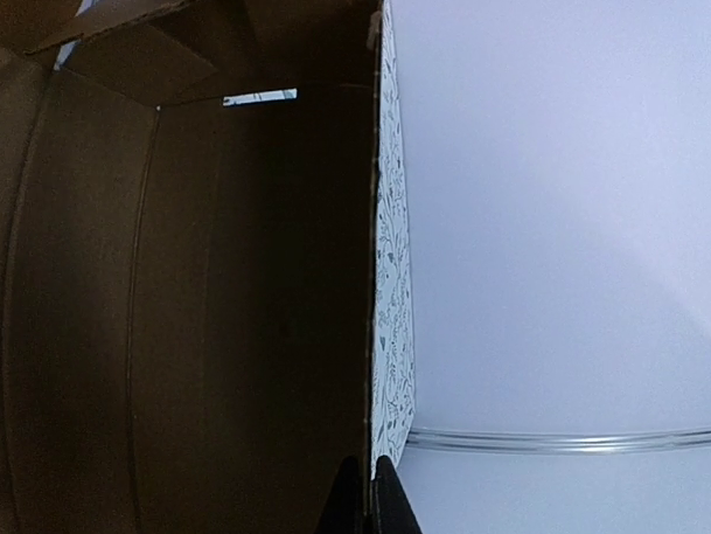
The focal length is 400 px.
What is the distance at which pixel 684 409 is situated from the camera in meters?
0.598

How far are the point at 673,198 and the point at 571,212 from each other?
19.3cm

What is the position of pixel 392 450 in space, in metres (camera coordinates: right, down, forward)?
(0.060, 0.297, 0.599)

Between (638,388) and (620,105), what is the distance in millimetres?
528

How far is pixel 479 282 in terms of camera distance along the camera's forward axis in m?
0.662

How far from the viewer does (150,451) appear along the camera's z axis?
0.152 metres

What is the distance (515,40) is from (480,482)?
77.5 cm

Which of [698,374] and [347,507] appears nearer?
[347,507]

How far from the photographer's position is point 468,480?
661mm

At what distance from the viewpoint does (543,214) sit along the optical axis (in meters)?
0.595

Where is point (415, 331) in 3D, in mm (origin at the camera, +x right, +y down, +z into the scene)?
(110, 119, 725)

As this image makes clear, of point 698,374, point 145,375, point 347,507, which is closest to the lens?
point 347,507

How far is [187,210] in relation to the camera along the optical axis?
0.512 feet

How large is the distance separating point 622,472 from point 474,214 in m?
0.596

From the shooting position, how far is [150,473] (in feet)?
0.492

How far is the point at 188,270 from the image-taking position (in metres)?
0.155

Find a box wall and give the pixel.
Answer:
(220, 316)

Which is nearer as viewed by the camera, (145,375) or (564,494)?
(145,375)
